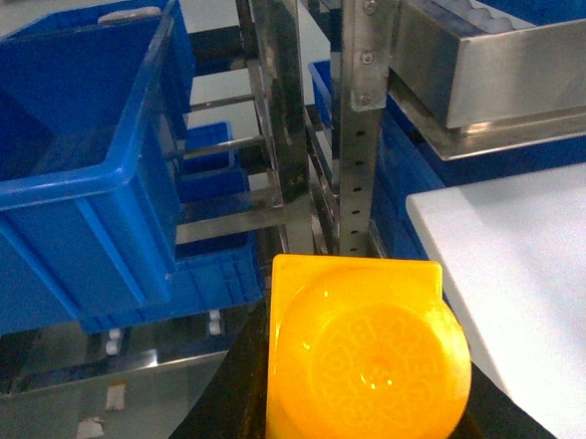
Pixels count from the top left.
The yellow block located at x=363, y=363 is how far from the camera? approx. 2.5 in
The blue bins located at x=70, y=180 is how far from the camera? approx. 11.3 in
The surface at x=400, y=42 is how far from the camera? approx. 15.5 in
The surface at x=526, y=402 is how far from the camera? approx. 11.2 in
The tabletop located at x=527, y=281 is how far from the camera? approx. 13.7 in
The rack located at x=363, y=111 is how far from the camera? approx. 18.5 in
